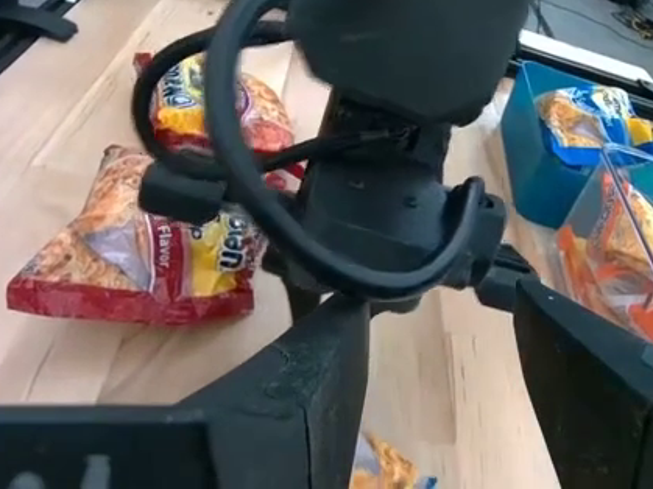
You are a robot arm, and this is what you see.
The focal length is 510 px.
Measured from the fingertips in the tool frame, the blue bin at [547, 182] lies 110 millimetres right, 69 millimetres down and 306 millimetres forward.
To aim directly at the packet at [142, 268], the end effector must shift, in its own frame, down.
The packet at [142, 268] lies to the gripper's left.
